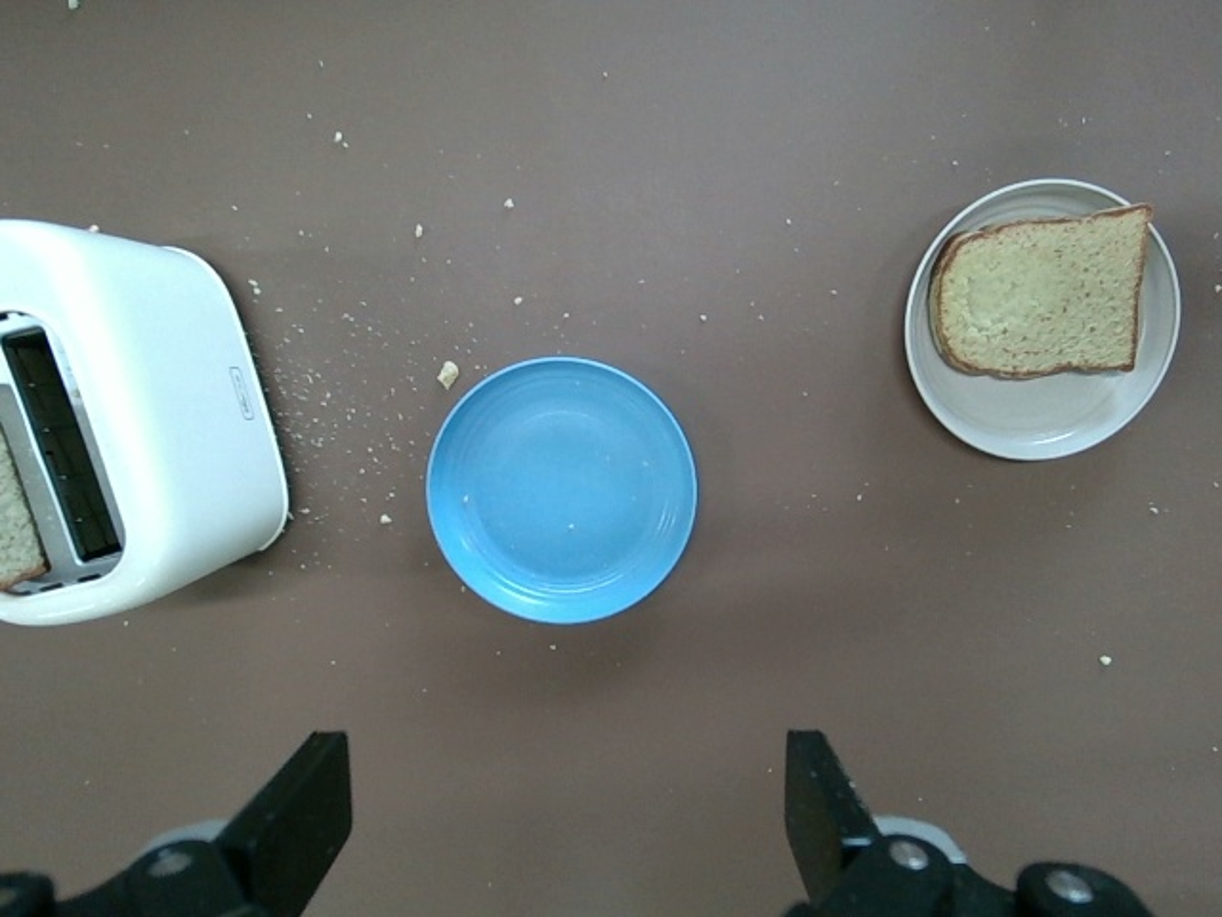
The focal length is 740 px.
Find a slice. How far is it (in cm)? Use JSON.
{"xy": [1033, 297], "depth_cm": 51.7}
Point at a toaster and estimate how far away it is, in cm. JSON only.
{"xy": [134, 409], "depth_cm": 40.8}
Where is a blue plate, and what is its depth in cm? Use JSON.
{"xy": [562, 469], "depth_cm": 55.9}
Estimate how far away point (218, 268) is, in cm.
54.2
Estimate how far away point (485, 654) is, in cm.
58.6
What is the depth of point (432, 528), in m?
0.574
